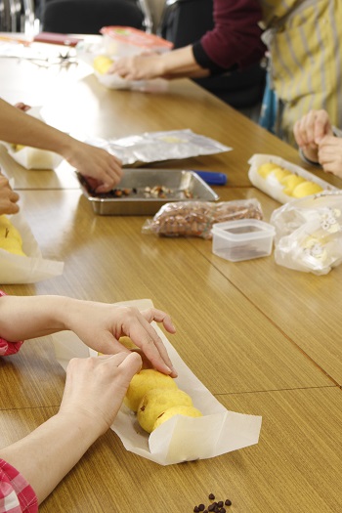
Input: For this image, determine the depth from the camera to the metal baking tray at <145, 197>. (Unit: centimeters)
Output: Estimated at 237.4 centimeters.
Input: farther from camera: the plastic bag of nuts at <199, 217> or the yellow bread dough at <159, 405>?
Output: The plastic bag of nuts is deeper.
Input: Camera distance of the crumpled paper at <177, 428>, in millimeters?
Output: That's 1613 millimeters.
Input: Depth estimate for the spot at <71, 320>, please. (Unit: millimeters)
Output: 1782 millimeters from the camera.
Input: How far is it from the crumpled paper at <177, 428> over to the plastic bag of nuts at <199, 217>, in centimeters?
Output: Approximately 70.0 centimeters.
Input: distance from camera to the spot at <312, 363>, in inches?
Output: It's about 73.8 inches away.
